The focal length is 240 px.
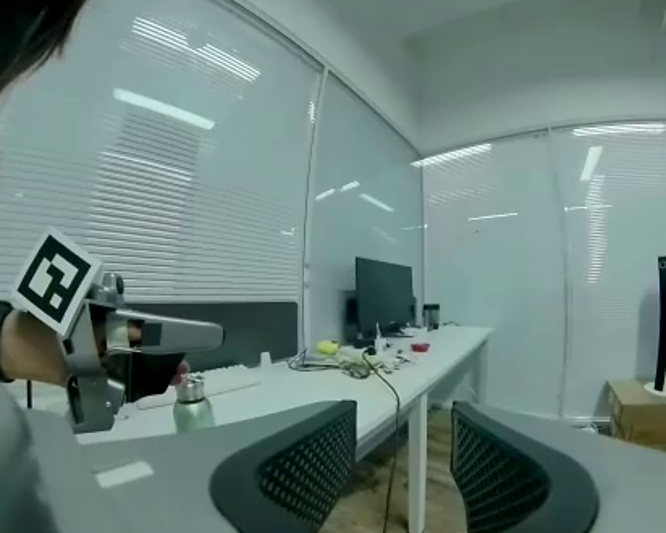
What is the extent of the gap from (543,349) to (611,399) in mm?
610

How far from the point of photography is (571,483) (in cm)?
2.7

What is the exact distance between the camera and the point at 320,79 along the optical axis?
1.319m

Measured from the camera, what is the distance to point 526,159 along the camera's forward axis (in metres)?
1.524

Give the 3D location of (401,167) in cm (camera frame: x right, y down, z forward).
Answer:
(55.0, -85.7, 195.1)

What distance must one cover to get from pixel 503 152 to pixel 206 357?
2434 mm

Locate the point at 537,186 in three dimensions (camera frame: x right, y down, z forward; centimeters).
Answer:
(156.3, -68.3, 144.9)

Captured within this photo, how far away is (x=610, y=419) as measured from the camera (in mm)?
778

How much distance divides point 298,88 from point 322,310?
119.2 centimetres

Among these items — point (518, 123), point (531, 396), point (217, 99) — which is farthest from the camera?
point (518, 123)

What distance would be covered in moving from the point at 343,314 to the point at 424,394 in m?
0.695

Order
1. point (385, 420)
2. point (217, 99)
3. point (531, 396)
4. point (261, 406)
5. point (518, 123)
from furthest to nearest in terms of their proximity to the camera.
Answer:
point (518, 123), point (531, 396), point (217, 99), point (261, 406), point (385, 420)

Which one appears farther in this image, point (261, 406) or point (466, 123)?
point (466, 123)

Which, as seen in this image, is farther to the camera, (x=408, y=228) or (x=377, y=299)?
(x=408, y=228)

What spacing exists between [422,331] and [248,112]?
5.222 feet

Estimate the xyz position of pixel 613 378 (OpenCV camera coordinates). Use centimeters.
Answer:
(187.4, 78.0, 86.1)

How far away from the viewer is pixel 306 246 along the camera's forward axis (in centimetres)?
119.6

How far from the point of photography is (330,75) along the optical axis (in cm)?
138.2

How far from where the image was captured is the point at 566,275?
1241 mm

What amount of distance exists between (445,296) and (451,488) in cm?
145.0

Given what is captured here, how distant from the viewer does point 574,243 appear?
3.990 ft

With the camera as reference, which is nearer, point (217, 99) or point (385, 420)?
point (385, 420)

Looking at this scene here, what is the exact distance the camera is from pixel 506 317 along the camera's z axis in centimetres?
153.0
